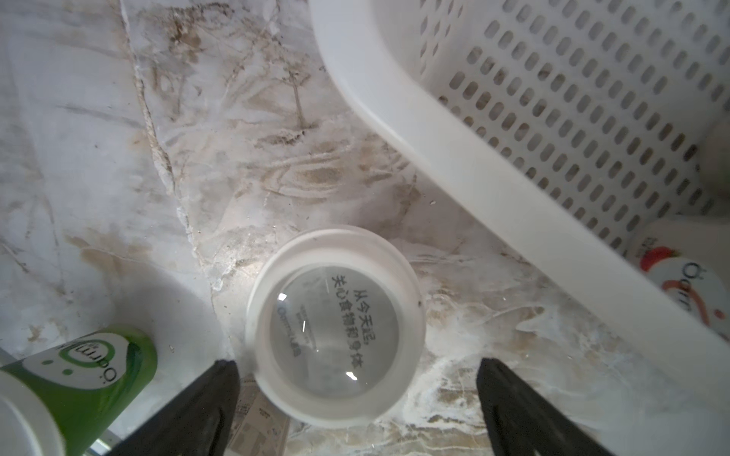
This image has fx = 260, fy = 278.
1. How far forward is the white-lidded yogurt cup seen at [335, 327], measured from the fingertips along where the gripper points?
About 1.4cm, forward only.
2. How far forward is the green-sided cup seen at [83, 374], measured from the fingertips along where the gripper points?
About 2.4cm, forward only.
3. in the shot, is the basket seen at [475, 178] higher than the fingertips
Yes.
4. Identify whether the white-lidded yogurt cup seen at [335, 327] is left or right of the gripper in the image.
left
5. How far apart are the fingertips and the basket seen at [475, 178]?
The basket seen at [475, 178] is 7.6cm away.
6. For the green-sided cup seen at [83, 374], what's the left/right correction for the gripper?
That's 14.7cm left.
